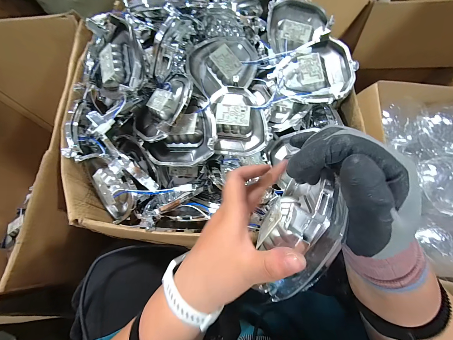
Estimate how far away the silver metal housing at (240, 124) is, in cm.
37.8
